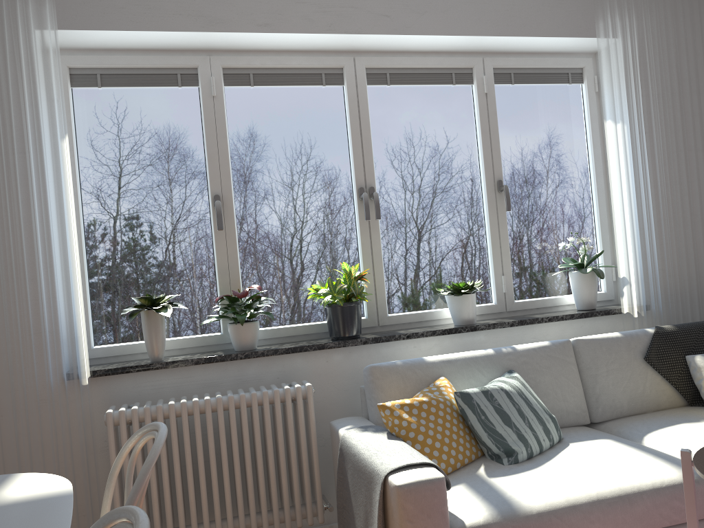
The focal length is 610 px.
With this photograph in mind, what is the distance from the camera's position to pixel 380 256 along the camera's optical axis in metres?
3.27

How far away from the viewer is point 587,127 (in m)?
3.65

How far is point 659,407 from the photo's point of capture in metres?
2.94

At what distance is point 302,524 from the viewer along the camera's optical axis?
2906mm

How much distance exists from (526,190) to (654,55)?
39.9 inches

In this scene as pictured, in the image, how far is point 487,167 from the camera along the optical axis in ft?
11.3

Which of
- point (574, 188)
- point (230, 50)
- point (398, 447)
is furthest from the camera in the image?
point (574, 188)

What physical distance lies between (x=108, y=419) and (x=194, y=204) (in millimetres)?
1126

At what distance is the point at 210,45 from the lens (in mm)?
3021

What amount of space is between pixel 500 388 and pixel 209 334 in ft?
4.72

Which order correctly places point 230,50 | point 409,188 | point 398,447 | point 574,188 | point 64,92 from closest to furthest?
point 398,447
point 64,92
point 230,50
point 409,188
point 574,188

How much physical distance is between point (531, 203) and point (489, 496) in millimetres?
1979

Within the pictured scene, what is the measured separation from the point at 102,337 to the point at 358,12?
2.04m

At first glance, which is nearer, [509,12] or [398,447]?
[398,447]

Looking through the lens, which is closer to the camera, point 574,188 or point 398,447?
point 398,447

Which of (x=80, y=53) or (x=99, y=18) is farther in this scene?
(x=80, y=53)

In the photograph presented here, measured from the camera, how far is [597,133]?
11.9 ft

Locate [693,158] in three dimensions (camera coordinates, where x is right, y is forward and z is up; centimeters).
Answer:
(193, 345, 66)

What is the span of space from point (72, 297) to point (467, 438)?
1.77 m

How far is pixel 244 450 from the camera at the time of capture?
2.64 meters

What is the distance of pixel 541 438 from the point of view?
244 centimetres

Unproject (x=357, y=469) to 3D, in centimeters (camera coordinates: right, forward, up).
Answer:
(2, 223, -71)

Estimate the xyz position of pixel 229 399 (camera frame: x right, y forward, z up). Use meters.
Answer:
(-0.52, 2.62, -0.54)
